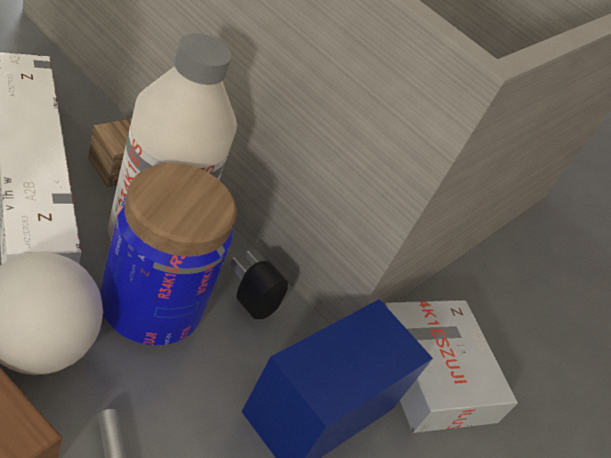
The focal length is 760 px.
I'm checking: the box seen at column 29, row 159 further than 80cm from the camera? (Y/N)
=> N.
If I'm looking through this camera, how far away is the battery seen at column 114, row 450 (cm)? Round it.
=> Around 40cm.
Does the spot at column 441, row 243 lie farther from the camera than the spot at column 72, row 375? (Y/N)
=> Y.
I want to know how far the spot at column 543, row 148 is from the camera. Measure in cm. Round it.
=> Around 55cm.
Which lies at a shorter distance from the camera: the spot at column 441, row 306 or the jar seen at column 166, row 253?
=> The jar seen at column 166, row 253.
